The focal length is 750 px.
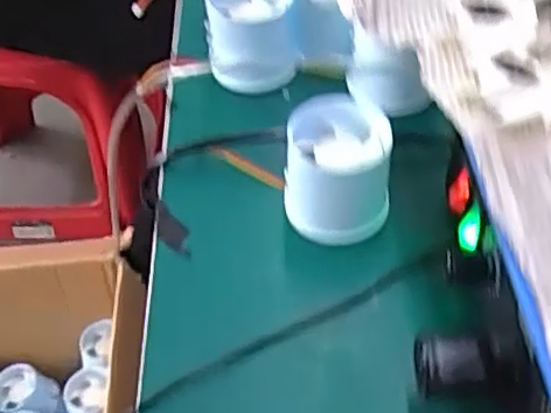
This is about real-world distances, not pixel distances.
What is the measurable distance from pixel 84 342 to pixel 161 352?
0.507 metres

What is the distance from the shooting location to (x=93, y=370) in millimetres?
812

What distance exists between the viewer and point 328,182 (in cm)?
35.8

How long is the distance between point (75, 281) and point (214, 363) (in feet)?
1.620

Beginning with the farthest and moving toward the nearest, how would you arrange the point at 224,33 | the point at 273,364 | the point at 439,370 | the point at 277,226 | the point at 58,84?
the point at 58,84 → the point at 224,33 → the point at 277,226 → the point at 273,364 → the point at 439,370

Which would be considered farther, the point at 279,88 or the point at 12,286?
the point at 12,286

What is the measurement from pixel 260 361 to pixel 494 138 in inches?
5.73

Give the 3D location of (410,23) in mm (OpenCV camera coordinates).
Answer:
(70, -95, 382)

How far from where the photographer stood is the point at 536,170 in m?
0.294

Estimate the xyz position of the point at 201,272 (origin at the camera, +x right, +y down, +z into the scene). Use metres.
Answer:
(-0.037, 0.033, 0.384)

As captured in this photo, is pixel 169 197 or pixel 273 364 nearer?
pixel 273 364

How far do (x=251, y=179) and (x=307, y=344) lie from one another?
0.106 meters

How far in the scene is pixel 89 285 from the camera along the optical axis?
0.803m

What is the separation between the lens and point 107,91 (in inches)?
40.77

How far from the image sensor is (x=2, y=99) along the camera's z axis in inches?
57.89

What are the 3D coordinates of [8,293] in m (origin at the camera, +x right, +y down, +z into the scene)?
(-0.278, 0.090, 0.814)

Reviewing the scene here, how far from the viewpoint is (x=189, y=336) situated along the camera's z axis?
0.353 metres

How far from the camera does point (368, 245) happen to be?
384mm

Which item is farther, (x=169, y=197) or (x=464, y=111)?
(x=169, y=197)

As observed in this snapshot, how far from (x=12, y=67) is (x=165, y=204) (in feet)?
2.325

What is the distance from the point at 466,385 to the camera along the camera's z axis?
29.4 centimetres

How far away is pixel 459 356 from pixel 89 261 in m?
0.549

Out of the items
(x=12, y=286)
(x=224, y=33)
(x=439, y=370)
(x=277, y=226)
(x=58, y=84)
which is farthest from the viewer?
(x=58, y=84)
